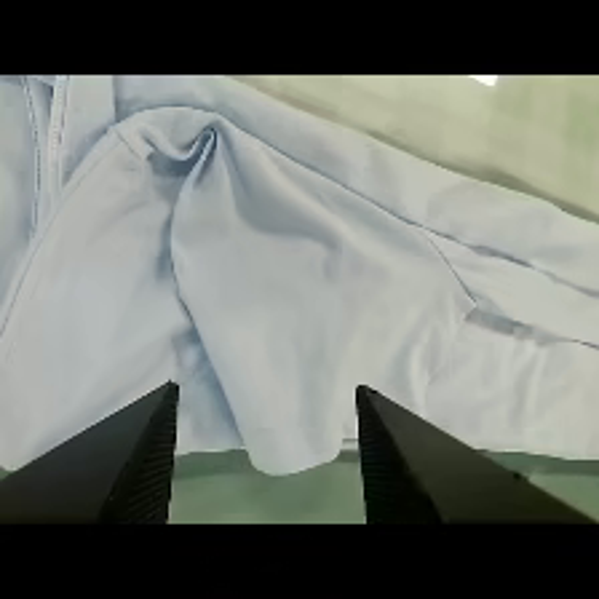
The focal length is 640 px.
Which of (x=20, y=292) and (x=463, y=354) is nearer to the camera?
(x=20, y=292)

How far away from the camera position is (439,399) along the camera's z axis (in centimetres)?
40.2

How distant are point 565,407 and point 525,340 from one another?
0.221ft

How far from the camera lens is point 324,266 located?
13.98 inches

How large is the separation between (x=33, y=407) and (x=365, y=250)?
0.197 meters

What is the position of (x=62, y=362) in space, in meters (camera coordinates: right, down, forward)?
(-0.095, 0.023, 0.281)

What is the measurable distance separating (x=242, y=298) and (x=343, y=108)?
125mm

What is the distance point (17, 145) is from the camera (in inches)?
10.70

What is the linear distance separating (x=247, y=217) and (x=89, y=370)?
10.9 centimetres

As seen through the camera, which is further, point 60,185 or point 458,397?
point 458,397

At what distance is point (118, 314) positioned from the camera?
295 millimetres

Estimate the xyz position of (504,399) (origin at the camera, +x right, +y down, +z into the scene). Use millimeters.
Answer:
(151, 61, 433)

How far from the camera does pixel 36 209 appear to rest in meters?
0.276

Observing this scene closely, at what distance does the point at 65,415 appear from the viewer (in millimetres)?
282

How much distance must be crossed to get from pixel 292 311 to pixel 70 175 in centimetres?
13.1

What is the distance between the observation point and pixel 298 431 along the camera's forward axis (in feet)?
1.136

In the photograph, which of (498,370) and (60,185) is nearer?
(60,185)

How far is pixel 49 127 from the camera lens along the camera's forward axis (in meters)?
0.277

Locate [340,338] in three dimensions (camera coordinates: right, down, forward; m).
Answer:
(0.035, 0.016, 0.361)

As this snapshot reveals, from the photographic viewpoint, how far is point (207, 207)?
1.042ft

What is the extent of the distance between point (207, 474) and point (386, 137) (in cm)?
21.6
